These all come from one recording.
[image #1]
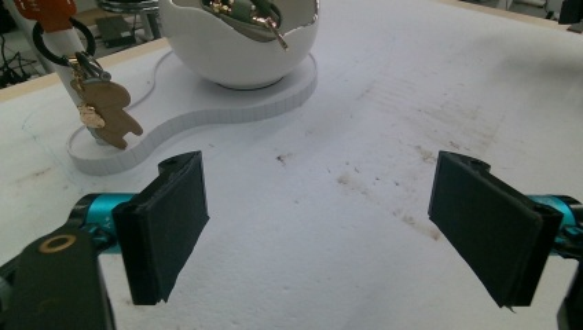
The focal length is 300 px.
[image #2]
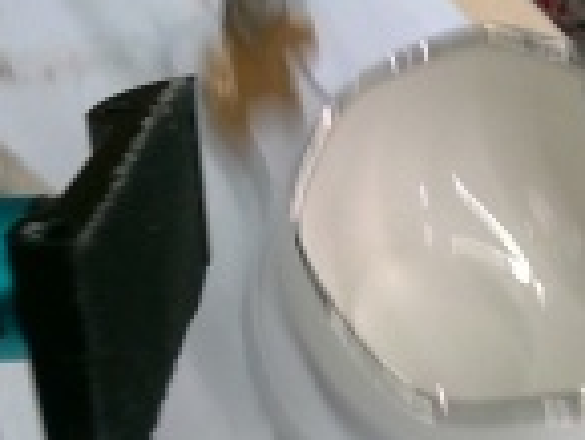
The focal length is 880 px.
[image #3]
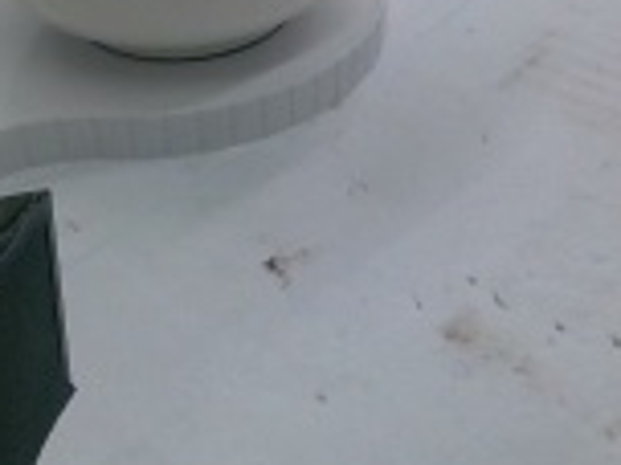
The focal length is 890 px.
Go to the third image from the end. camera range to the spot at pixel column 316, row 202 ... 0.20 metres.
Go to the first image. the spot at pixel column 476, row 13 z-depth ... 0.49 metres.
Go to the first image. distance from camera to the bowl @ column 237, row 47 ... 0.22 metres.
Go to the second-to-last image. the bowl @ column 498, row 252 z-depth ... 0.31 metres.
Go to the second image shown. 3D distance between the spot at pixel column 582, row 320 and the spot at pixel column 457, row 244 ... 0.05 metres.
